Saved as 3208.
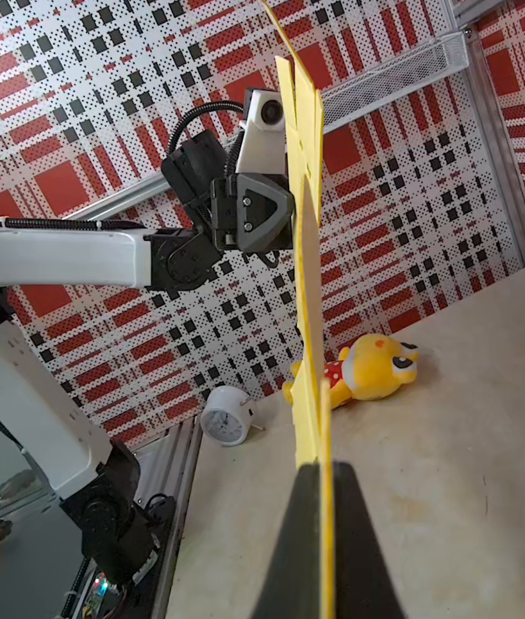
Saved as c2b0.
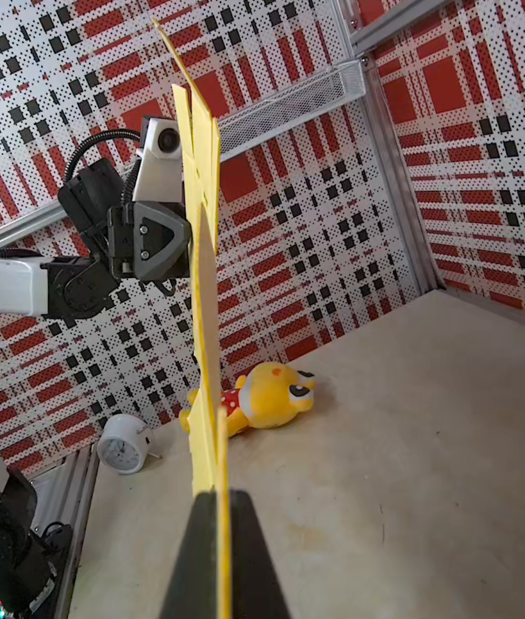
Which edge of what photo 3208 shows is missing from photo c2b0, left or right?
Left
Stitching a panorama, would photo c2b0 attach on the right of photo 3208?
Yes
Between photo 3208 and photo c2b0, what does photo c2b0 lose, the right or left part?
Left
